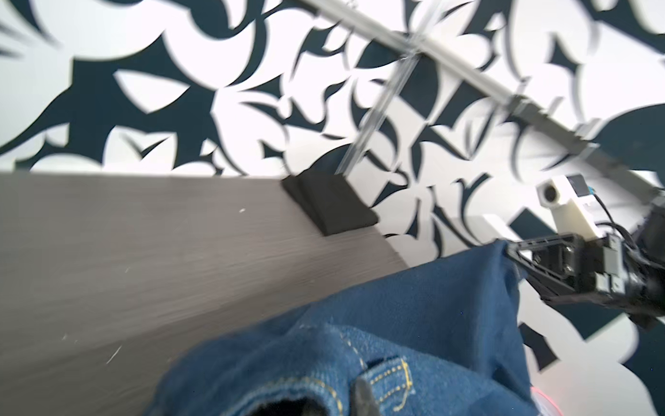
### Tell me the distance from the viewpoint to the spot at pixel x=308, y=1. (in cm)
Somewhere near 63.6 cm.

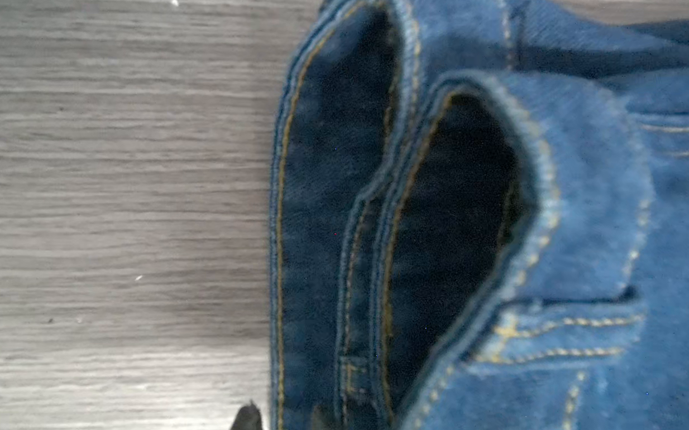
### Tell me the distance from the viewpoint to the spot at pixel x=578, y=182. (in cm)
Somewhere near 7.0 cm.

